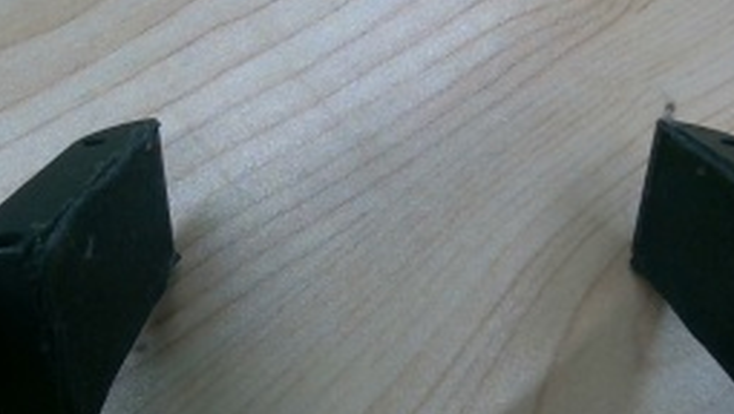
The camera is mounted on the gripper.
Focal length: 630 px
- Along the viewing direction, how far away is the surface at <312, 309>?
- 10.5 cm
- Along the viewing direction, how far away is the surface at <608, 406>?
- 9.9 cm
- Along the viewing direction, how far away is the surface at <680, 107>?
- 11.7 cm
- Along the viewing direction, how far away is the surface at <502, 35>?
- 12.3 cm
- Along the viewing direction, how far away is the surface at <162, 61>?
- 12.2 cm
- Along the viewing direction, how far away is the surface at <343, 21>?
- 12.6 cm
